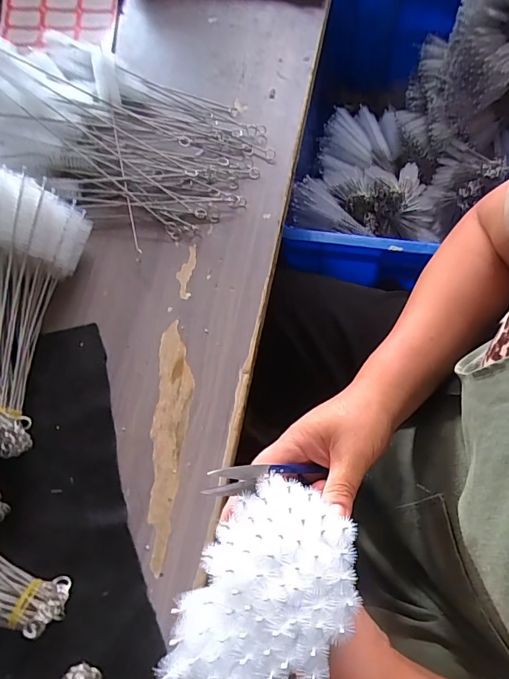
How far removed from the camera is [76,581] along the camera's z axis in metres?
0.297

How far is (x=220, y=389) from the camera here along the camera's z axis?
35.0 cm

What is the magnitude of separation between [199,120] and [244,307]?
8.07 inches

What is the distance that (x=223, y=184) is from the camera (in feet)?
1.421

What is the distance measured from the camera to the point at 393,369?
1.027 feet

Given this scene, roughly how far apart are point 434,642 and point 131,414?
1.072ft

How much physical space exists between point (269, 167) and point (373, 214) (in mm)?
281

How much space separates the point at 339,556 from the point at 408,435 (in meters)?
0.181

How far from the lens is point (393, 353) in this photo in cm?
32.2

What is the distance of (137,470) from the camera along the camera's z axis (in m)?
0.330

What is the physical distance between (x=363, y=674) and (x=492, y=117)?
776 millimetres

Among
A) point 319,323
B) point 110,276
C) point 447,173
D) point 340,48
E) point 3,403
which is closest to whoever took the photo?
point 3,403

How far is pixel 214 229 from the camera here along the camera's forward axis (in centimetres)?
41.9

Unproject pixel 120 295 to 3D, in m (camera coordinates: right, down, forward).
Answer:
(-0.110, -0.031, 0.397)

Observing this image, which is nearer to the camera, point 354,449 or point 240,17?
point 354,449

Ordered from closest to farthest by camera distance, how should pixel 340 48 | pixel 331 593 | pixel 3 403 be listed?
pixel 331 593, pixel 3 403, pixel 340 48

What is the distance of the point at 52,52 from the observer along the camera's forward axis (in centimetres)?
49.9

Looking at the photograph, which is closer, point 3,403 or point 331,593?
point 331,593

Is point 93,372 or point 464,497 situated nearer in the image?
point 464,497

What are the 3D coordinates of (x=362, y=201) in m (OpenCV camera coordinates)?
(0.172, -0.201, 0.673)

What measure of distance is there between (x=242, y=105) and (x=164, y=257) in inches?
7.34

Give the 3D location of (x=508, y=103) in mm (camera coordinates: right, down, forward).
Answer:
(404, -360, 680)

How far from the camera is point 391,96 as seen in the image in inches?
39.20
